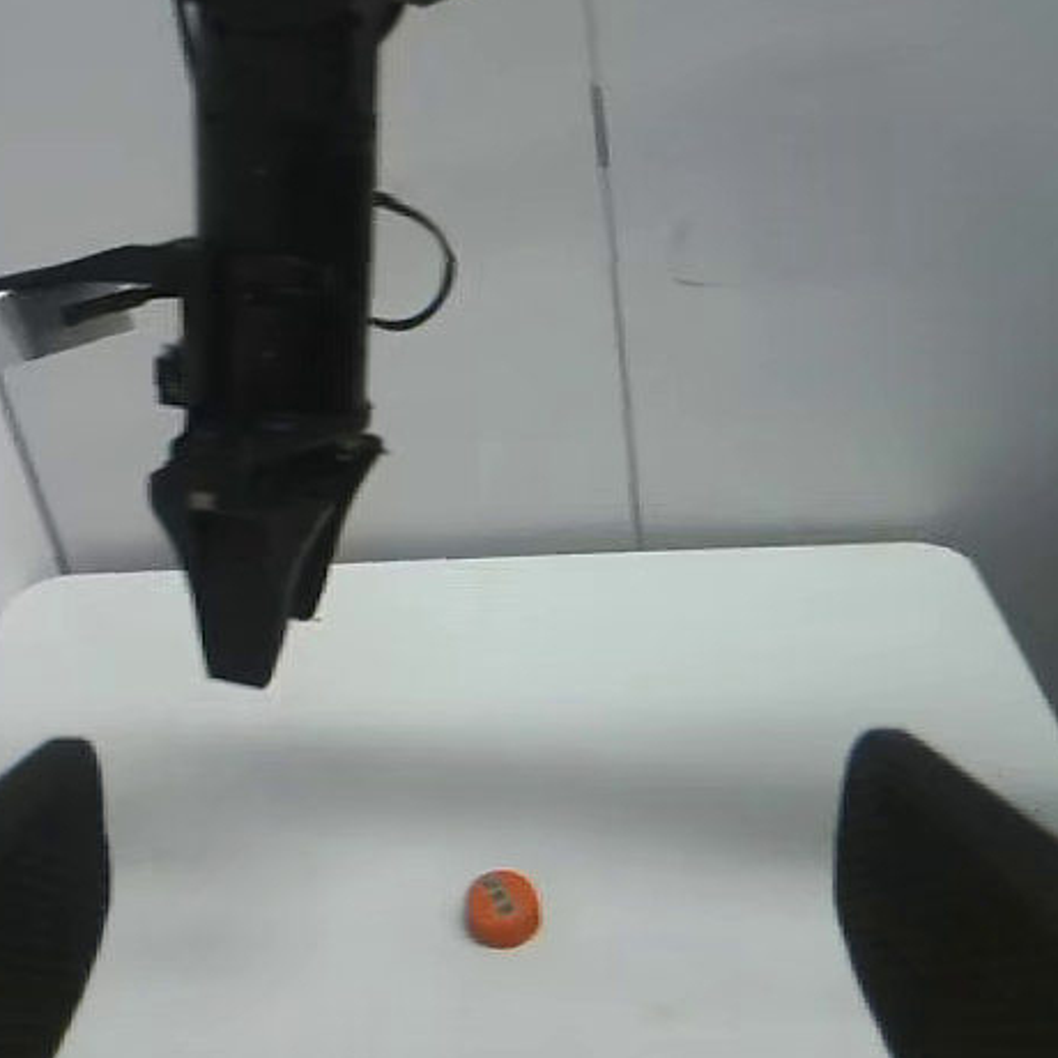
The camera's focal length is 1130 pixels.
How about the cap at pixel column 497, row 907, does it exceed 5.5 cm across? Answer yes or no.

No.

What depth would a depth sensor at the camera report for the cap at pixel column 497, row 907 (centimeters)? Reply in plain English.

The camera depth at the cap at pixel column 497, row 907 is 46.1 cm.

